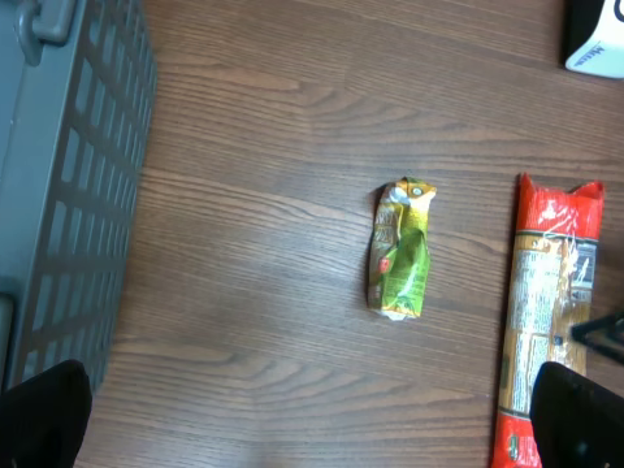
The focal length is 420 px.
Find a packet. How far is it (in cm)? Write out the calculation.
Location: (399, 258)
Endpoints: (394, 320), (406, 179)
Size in pixels = √((406 − 394)² + (320 − 179)²) = 142 px
True size ≈ 13.5 cm
Depth = focal length × true size / size in pixels = 420 × 13.5 / 142 = 39.9 cm
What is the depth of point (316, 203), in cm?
43.3
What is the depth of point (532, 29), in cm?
47.6
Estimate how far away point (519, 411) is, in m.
0.421
